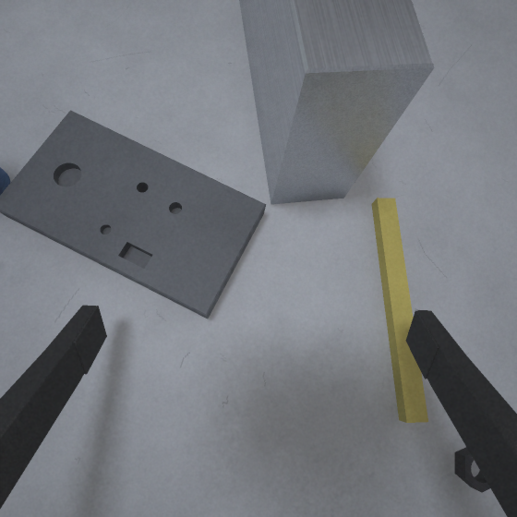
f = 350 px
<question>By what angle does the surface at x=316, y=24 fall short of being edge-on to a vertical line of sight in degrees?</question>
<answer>90 degrees.</answer>
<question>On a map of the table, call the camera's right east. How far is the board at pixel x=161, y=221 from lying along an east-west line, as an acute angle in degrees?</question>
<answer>26 degrees.</answer>
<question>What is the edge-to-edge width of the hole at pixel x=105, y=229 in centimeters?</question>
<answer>0.4 cm.</answer>
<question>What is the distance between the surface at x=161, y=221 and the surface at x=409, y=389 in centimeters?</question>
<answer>12.1 cm.</answer>
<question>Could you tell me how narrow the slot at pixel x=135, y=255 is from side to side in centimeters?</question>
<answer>0.7 cm.</answer>
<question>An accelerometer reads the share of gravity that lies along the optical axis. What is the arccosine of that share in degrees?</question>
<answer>17 degrees.</answer>
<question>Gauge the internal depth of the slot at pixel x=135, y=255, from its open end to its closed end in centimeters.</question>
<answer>0.6 cm.</answer>
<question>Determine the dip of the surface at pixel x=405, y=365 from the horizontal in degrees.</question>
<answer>0 degrees.</answer>
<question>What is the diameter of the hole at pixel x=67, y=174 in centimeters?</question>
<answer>1.1 cm.</answer>
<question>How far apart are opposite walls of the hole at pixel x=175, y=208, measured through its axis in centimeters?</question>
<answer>0.5 cm.</answer>
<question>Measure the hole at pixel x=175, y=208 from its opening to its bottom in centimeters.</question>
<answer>0.6 cm.</answer>
